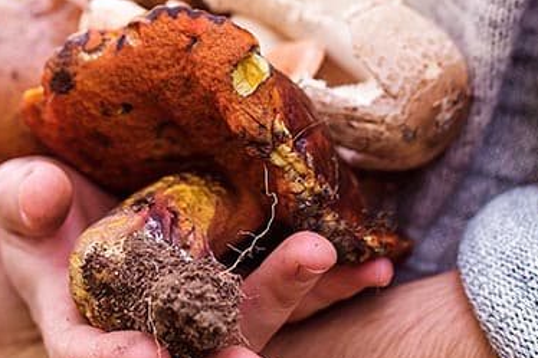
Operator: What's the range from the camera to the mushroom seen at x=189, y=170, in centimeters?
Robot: 55.3 centimeters
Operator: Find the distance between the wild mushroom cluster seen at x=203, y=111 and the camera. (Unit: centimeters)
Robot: 52.1 centimeters
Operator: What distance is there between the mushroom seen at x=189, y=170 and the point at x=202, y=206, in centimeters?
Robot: 2.6 centimeters
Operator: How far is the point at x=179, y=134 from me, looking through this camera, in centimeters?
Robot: 54.2 centimeters
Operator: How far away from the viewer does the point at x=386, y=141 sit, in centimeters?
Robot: 57.2 centimeters
